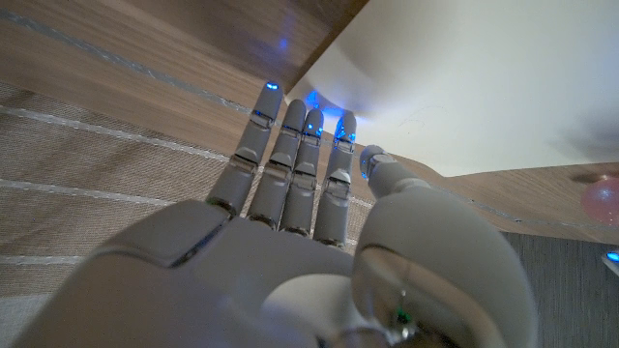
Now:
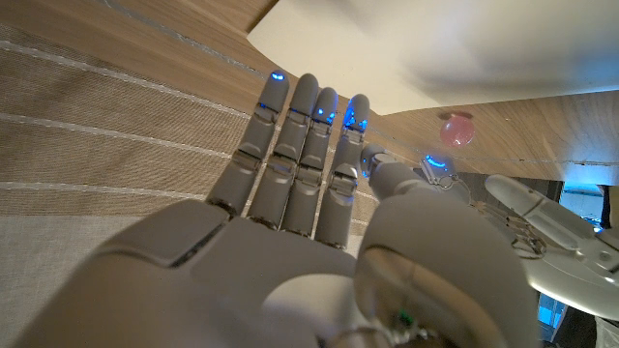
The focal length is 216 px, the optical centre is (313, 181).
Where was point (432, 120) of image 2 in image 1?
[555, 182]
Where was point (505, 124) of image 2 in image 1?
out of view
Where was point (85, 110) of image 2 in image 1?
[133, 179]
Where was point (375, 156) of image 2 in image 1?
on the gripper
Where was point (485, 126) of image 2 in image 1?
out of view
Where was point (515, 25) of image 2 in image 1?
out of view
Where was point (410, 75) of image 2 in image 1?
[555, 127]
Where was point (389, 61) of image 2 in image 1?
[525, 107]
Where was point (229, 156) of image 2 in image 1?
hidden
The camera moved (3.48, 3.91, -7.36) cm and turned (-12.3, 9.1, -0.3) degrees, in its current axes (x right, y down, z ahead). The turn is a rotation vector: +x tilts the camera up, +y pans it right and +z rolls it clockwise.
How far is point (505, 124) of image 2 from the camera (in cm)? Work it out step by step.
Match in image 1: out of view, so can't triangulate
Depth by eye ~ 30.9 cm
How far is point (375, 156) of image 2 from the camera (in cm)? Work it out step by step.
Match in image 1: it moves with the camera, so can't triangulate
Depth by eye ~ 11.2 cm
